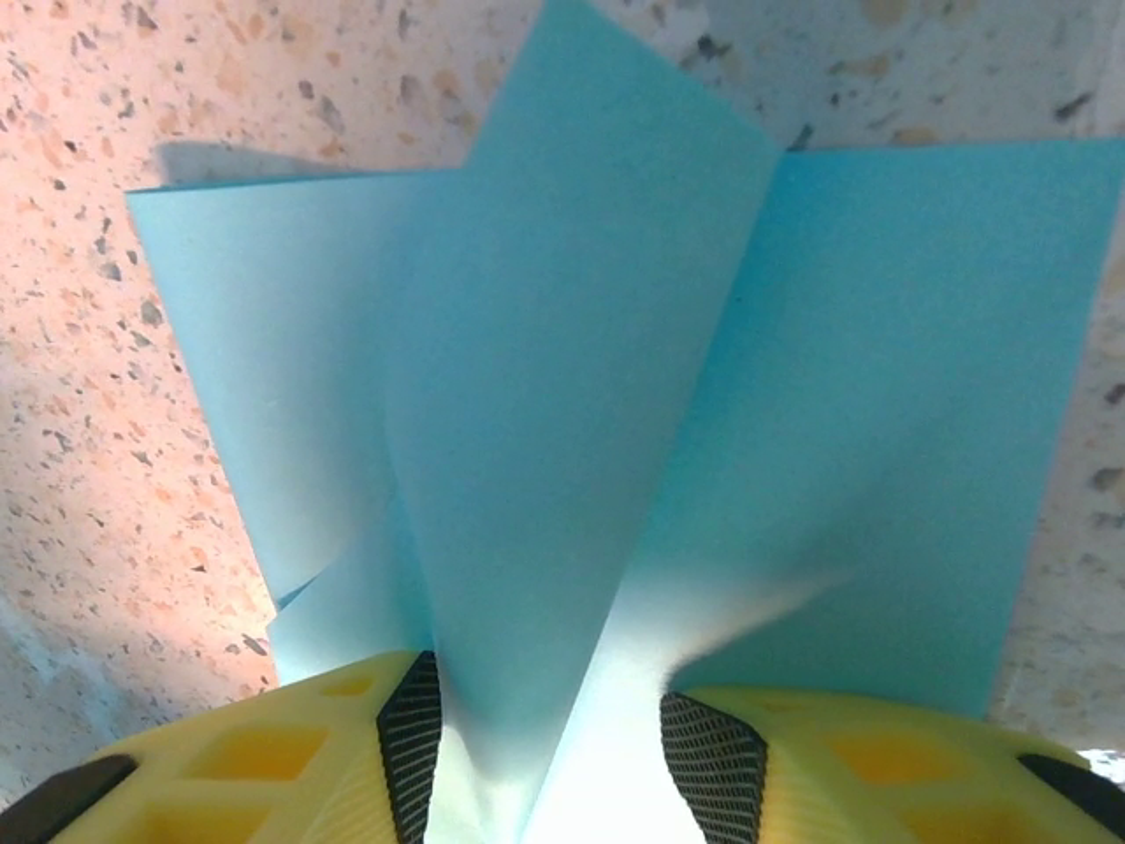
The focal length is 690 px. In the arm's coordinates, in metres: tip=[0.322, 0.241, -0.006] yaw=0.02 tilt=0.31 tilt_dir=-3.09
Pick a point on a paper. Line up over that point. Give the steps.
Paper: pixel (514, 412)
Spot straight below the gripper: (575, 684)
Error right in the image ≈ -0.005 m
Error up in the image ≈ 0.042 m
Image right, in the arm's axes = (cos(yaw), sin(yaw)) = (cos(0.02), sin(0.02)) = (1.000, 0.020)
Image up, in the arm's axes = (-sin(yaw), cos(yaw)) = (-0.020, 1.000)
Move = error right × image right + error up × image up = -0.005 × (1.000, 0.020) + 0.042 × (-0.020, 1.000) = (-0.006, 0.042) m
Target = tip + move = (0.322, 0.241) + (-0.006, 0.042) = (0.316, 0.283) m
Length of the move = √((-0.006)² + 0.042²) = 0.042 m
Lined up before moving (within 0.02 m)? 0.042 ≥ 0.02, so no
